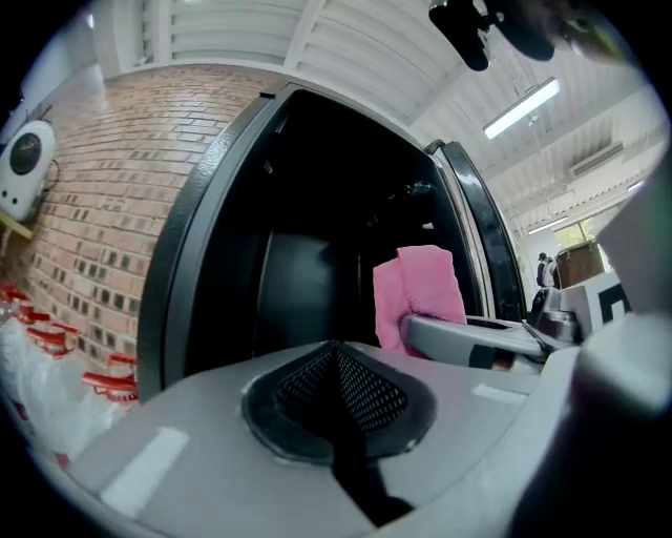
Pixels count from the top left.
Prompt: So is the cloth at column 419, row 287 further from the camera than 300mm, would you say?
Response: no

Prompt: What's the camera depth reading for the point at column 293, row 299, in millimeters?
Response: 392mm

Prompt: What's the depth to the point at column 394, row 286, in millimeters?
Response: 137mm

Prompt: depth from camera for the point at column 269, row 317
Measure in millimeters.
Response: 353mm

